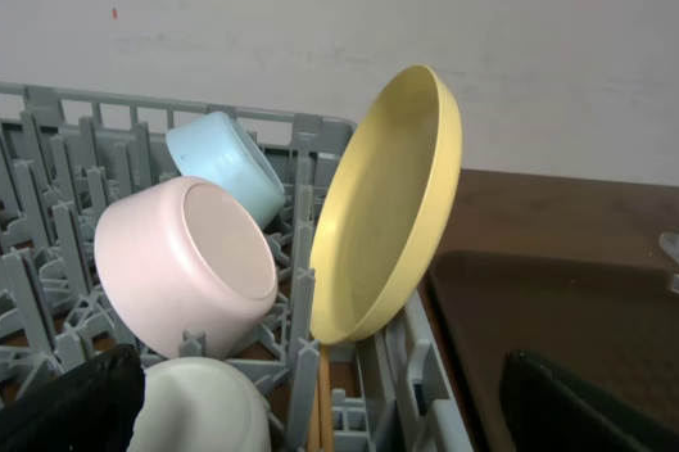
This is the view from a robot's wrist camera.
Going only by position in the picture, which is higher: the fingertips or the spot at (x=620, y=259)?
the spot at (x=620, y=259)
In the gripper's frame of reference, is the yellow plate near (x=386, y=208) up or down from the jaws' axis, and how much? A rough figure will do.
down by 0.05 metres
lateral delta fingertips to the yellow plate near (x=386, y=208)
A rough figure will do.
right by 0.05 metres
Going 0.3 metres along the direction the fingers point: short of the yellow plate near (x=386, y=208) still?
no
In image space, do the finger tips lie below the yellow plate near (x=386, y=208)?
yes
